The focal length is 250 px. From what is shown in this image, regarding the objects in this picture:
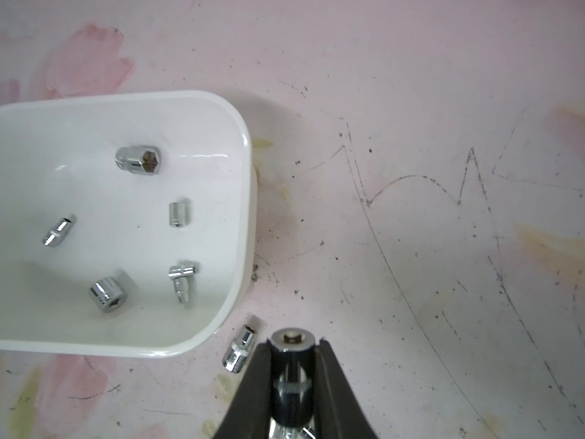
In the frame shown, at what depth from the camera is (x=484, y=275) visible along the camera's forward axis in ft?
0.627

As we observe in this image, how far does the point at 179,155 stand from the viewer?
0.236 meters

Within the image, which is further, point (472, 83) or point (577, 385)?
point (472, 83)

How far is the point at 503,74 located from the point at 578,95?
61 millimetres

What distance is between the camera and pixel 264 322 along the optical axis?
7.88 inches

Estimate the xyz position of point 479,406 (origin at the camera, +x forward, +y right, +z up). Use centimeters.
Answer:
(17.4, 12.9, -12.1)

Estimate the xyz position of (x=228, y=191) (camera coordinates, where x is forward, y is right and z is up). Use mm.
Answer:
(224, -59, 24)

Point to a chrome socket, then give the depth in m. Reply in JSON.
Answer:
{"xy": [291, 337], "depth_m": 0.085}

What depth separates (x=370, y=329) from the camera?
7.52 inches

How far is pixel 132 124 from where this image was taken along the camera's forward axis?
205 mm

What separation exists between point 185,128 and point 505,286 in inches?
10.97

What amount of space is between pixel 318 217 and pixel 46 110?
234 millimetres

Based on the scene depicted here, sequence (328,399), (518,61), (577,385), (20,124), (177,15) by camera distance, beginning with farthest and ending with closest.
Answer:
(177,15) > (518,61) > (20,124) > (577,385) > (328,399)

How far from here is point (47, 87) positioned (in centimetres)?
27.8

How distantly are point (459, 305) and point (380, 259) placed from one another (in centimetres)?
6.4

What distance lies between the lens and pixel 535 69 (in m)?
0.222

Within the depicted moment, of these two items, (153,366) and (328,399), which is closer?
(328,399)

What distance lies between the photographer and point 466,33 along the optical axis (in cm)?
23.7
